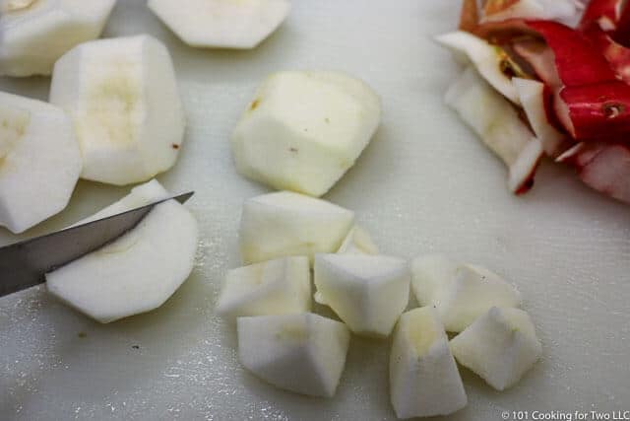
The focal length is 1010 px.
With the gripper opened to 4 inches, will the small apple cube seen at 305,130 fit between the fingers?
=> Yes.
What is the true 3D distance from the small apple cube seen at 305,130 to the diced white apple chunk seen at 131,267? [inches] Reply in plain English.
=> Measured in 3D, the distance from the small apple cube seen at 305,130 to the diced white apple chunk seen at 131,267 is 3.4 inches.
